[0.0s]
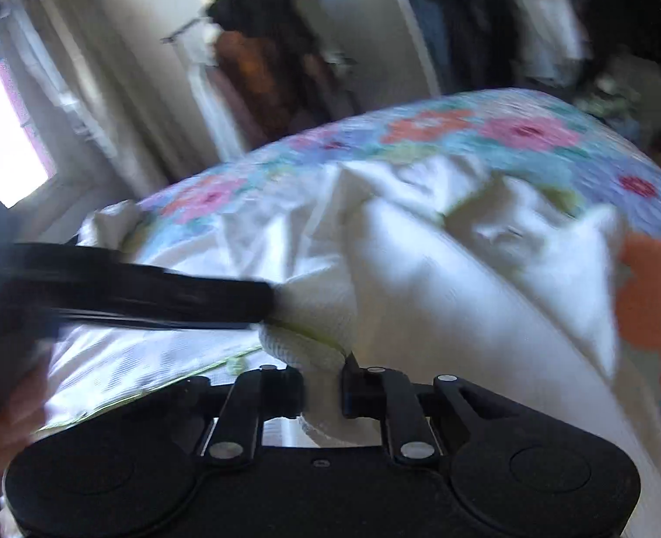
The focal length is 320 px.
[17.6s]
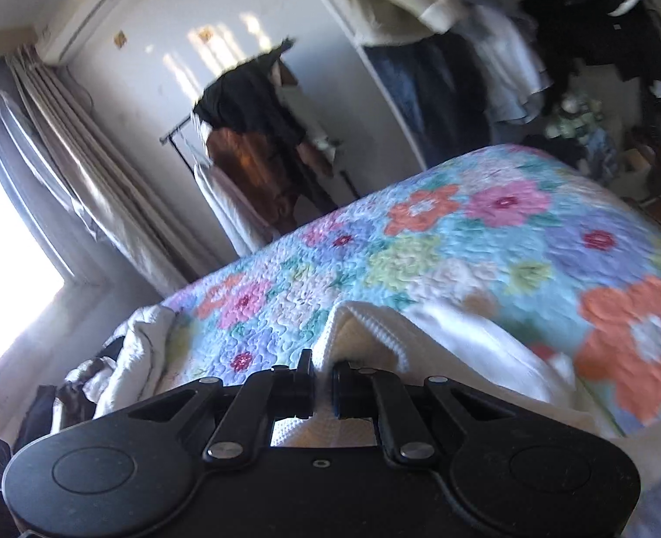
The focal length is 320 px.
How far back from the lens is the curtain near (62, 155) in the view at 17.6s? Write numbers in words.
One thousand ninety-seven millimetres
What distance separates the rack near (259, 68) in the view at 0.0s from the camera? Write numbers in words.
Nine hundred millimetres
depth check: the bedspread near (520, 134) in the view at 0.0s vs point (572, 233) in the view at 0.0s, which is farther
The bedspread near (520, 134) in the view at 0.0s
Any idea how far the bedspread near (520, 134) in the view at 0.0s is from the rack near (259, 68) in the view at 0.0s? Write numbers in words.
Eight hundred sixty-one millimetres
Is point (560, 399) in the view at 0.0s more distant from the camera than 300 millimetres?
No
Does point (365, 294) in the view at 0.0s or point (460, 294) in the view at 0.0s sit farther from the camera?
Point (365, 294) in the view at 0.0s
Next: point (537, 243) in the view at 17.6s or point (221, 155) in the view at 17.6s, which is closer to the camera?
Point (537, 243) in the view at 17.6s
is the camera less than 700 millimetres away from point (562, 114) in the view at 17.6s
No
